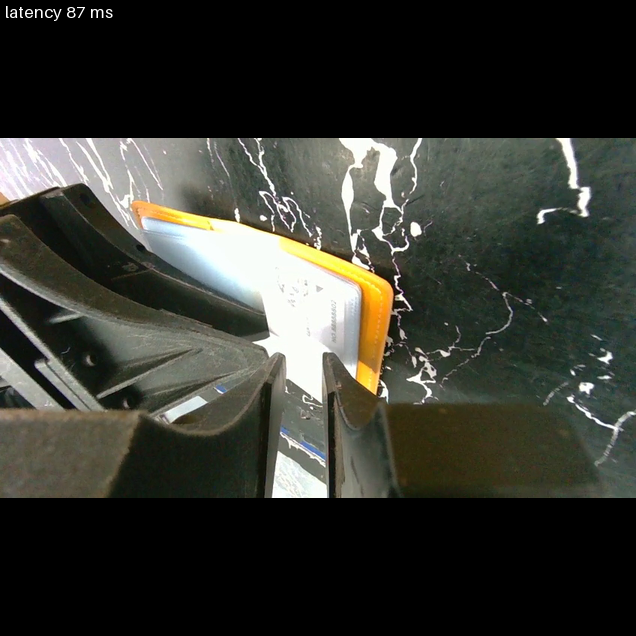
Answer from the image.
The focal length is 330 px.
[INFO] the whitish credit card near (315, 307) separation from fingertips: 25 mm.
